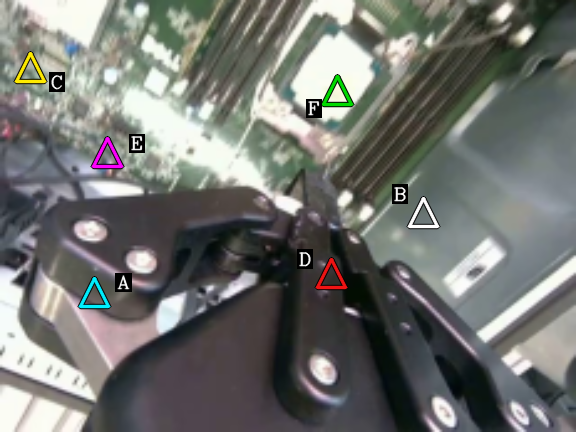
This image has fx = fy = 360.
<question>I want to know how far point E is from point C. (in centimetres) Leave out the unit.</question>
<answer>7.0</answer>
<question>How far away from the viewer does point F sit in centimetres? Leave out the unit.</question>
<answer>23.7</answer>
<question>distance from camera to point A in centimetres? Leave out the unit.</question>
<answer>6.7</answer>
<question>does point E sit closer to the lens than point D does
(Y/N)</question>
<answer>N</answer>
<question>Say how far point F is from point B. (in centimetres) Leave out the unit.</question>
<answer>10.0</answer>
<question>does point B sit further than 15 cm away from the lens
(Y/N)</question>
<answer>Y</answer>
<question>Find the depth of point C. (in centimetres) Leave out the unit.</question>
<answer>23.3</answer>
